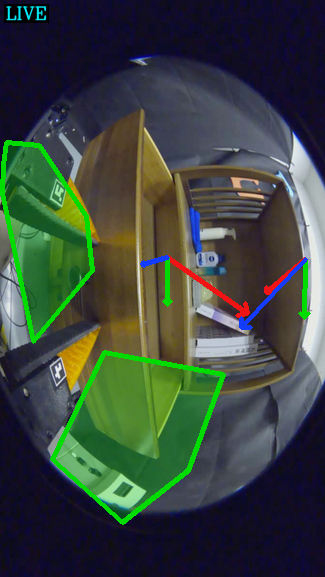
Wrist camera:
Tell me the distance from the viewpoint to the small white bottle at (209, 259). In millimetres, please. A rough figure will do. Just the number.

593

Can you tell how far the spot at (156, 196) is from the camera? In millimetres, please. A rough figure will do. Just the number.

379

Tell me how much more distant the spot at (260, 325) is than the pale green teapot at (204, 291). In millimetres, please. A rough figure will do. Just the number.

171

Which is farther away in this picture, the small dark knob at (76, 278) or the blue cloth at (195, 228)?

blue cloth

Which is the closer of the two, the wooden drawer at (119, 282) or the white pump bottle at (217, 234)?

wooden drawer

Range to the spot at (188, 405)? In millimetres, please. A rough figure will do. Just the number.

724

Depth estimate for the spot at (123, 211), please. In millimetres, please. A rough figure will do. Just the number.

124

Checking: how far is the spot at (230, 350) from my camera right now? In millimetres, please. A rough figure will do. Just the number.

449

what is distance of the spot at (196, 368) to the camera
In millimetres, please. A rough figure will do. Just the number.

412

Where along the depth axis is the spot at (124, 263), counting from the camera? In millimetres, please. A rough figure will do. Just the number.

124

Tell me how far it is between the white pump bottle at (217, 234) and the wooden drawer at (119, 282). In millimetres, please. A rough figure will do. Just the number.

553

